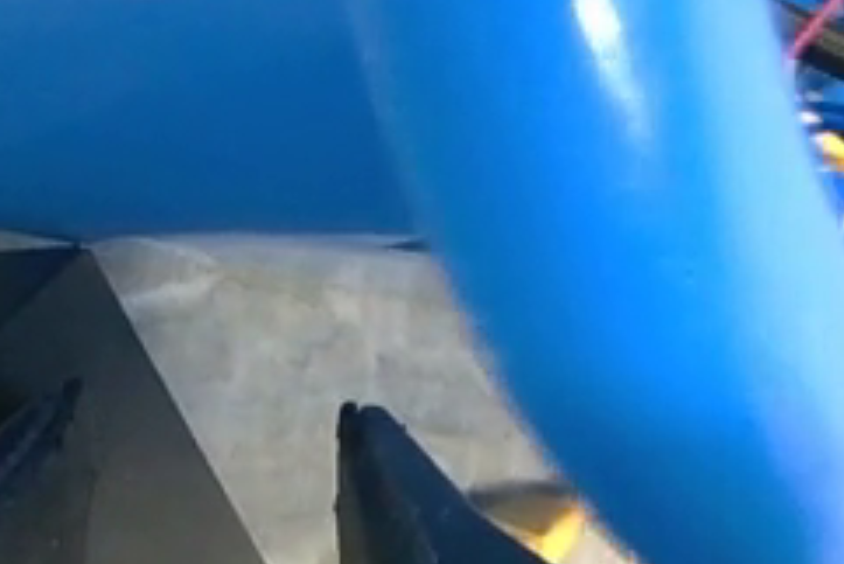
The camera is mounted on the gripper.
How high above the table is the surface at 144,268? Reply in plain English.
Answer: The surface at 144,268 is 0.0 cm above the table.
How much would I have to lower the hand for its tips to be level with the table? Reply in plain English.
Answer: The fingertips are 4.0 cm off the table.
